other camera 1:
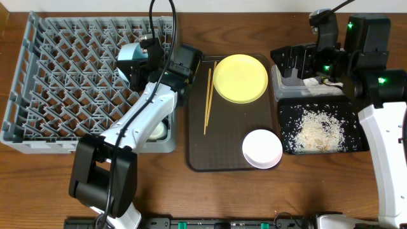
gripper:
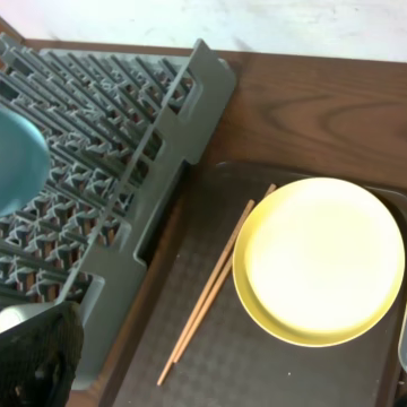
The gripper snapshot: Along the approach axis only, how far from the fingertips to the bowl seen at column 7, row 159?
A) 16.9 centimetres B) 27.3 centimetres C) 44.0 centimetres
B
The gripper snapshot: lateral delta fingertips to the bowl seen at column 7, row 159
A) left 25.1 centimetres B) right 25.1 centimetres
A
